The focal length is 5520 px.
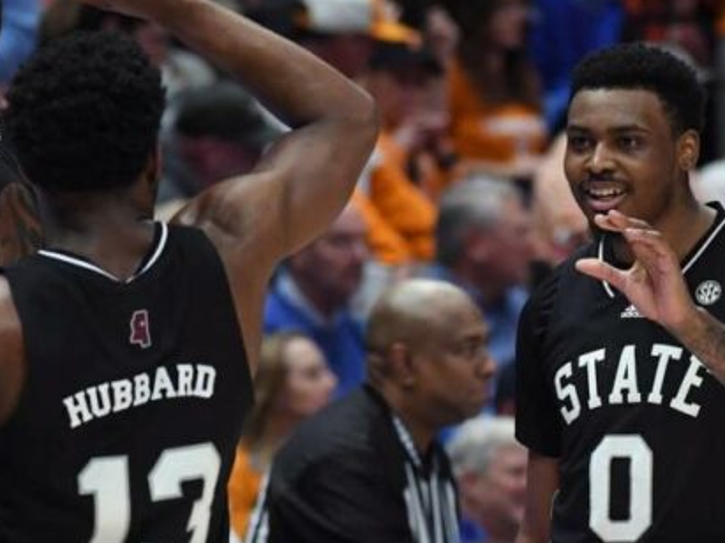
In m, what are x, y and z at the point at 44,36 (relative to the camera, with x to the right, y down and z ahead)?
(-1.13, -0.84, 19.57)

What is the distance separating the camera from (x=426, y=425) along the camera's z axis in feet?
45.7

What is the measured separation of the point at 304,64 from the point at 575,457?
2.94 feet

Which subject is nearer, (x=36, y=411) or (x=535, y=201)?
(x=36, y=411)

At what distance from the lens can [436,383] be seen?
45.5ft

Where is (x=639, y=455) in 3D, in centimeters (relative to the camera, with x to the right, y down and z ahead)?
(49, 33, 980)

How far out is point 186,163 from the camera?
19.5 m

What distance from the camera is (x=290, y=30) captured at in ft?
70.5

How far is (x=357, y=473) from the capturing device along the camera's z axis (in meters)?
13.3

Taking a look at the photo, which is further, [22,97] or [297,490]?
[297,490]

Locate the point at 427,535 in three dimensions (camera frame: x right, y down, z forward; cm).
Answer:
(16, 65, 1365)

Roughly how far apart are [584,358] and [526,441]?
0.53 meters

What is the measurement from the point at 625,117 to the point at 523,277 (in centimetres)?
1059

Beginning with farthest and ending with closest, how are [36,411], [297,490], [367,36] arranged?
[367,36]
[297,490]
[36,411]

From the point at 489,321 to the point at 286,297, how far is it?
145cm

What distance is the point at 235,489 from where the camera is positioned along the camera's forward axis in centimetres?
1646

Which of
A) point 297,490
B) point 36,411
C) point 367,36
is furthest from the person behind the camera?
point 367,36

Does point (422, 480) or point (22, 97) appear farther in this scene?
point (422, 480)

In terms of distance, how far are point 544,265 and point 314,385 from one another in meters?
2.91

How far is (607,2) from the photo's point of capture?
27009 millimetres

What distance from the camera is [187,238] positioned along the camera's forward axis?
917cm

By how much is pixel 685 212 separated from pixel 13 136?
1514mm

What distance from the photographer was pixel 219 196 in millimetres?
9416
